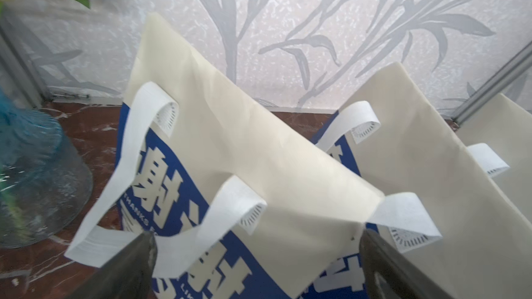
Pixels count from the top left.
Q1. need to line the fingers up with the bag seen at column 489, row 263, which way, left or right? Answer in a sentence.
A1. Pretty sure it's right.

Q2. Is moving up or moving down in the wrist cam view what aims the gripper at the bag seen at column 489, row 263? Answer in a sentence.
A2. Shift down.

